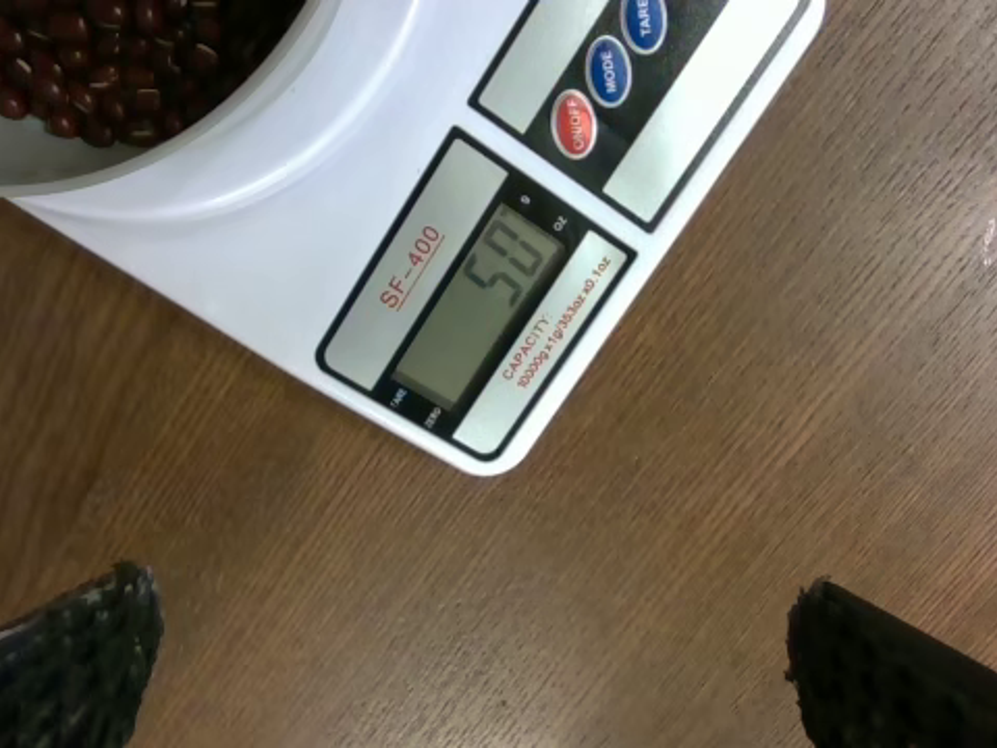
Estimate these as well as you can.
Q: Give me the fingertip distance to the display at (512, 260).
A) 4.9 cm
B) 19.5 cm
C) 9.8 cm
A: C) 9.8 cm
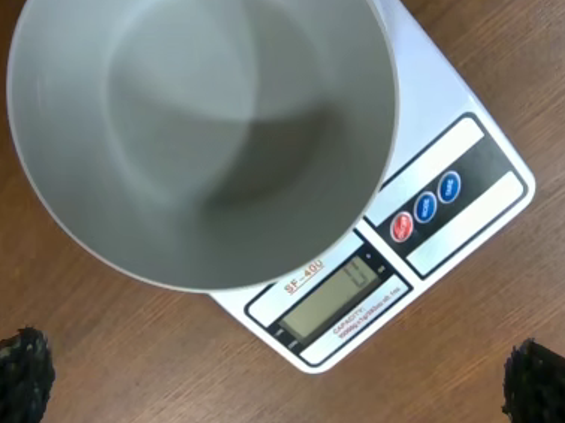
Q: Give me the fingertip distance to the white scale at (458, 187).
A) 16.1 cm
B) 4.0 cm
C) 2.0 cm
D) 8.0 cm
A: A) 16.1 cm
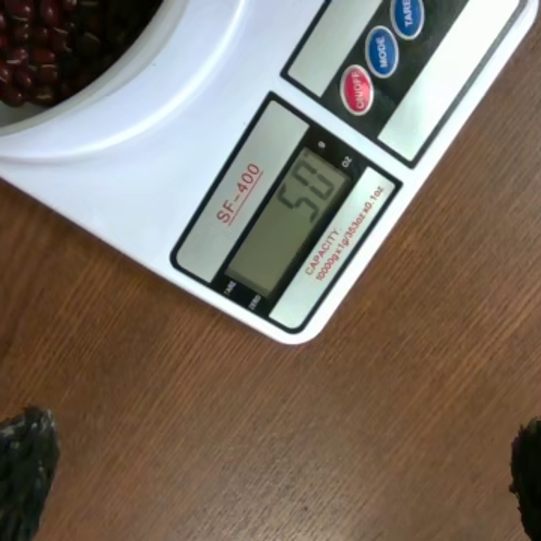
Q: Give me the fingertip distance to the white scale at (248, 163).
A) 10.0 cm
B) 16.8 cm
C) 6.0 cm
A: A) 10.0 cm
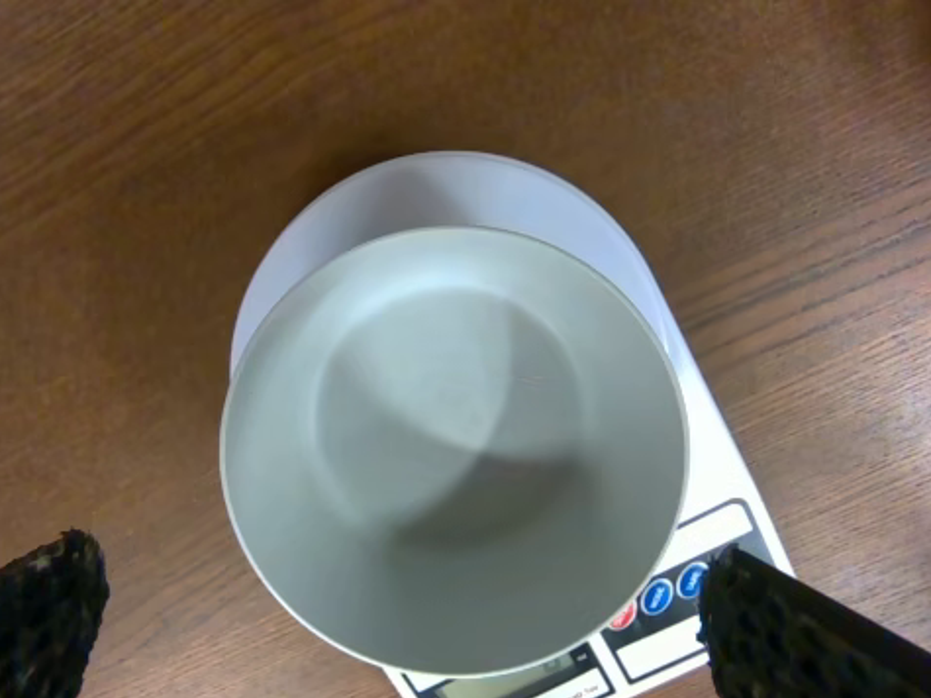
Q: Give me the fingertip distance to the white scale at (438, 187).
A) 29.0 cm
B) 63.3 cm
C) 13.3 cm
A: C) 13.3 cm
